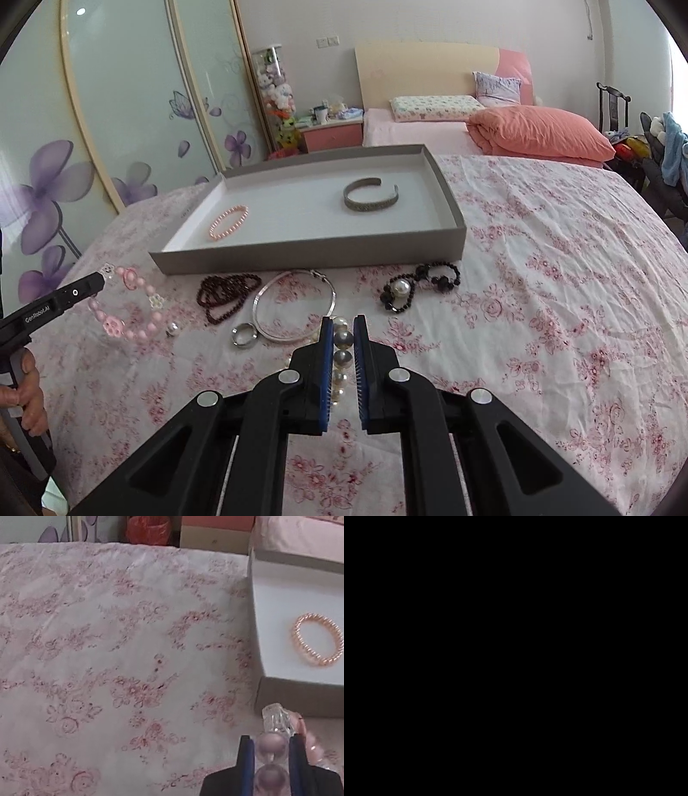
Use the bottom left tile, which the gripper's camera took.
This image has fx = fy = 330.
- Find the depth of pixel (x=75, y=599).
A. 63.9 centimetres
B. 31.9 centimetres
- B
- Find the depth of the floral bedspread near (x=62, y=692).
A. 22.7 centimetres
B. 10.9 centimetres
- A
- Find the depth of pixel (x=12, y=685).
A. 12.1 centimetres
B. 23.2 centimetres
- B
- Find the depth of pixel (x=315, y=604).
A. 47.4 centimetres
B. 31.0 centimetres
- B
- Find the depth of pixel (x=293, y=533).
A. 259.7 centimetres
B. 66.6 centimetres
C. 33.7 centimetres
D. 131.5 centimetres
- D
